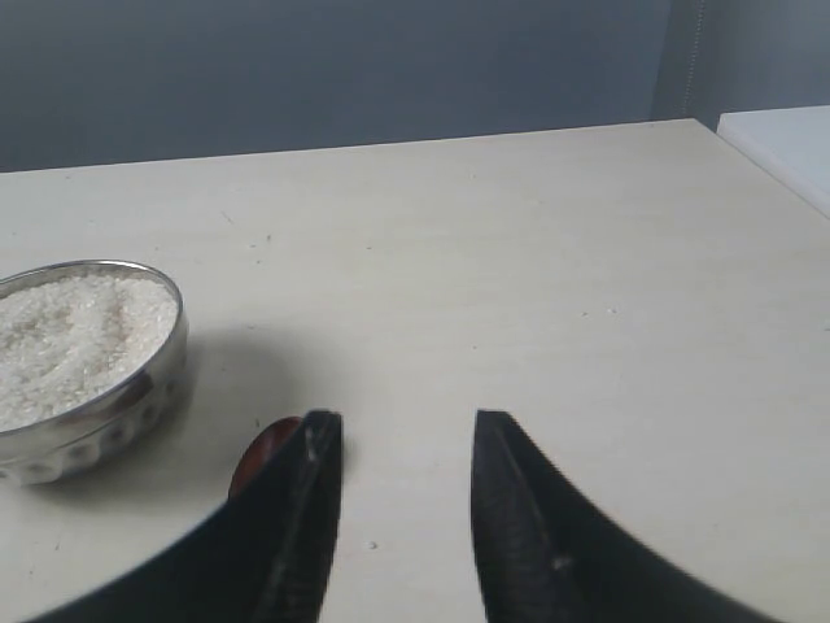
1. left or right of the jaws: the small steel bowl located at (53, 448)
left
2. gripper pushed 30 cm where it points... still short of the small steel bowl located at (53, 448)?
no
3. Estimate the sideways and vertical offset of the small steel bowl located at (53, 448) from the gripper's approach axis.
left: 15.5 cm, down: 9.4 cm
